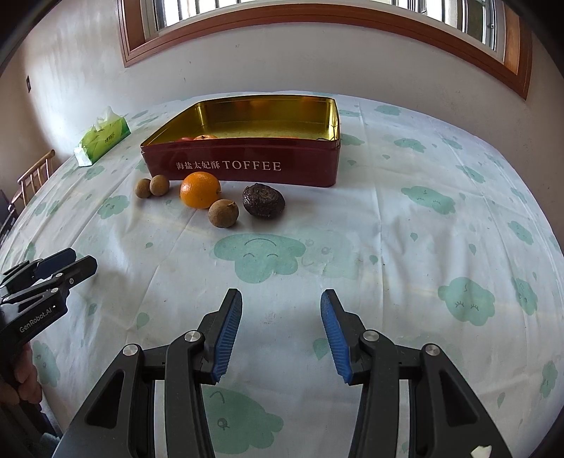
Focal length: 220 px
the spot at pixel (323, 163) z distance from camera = 19.3 centimetres
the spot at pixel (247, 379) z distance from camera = 10.8 centimetres
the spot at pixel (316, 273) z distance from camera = 15.2 centimetres
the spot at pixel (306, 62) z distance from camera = 48.0 centimetres
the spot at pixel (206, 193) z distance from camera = 18.2 centimetres
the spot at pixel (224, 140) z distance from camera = 18.9 centimetres
